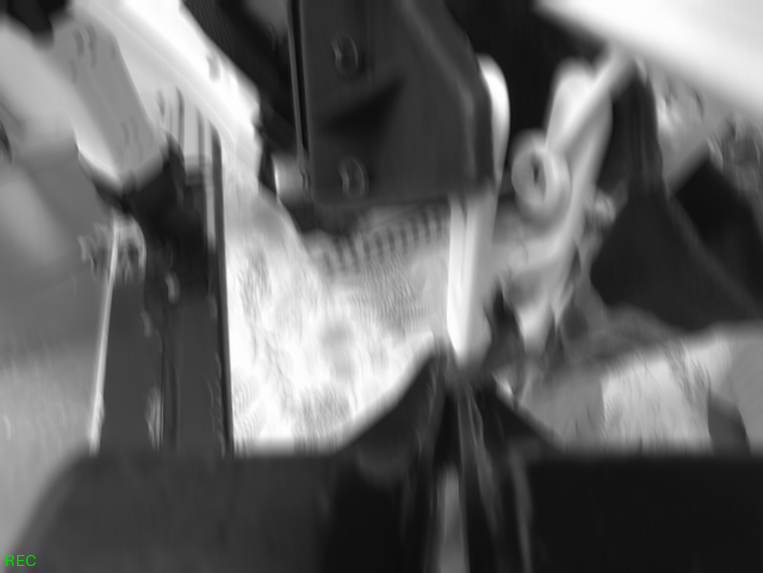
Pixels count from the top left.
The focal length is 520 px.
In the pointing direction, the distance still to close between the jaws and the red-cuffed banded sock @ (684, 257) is 0.016m.
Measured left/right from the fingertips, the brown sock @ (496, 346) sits 0.009m to the right.
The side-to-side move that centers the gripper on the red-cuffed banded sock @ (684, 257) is 0.063m to the right.
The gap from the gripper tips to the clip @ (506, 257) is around 0.067m.
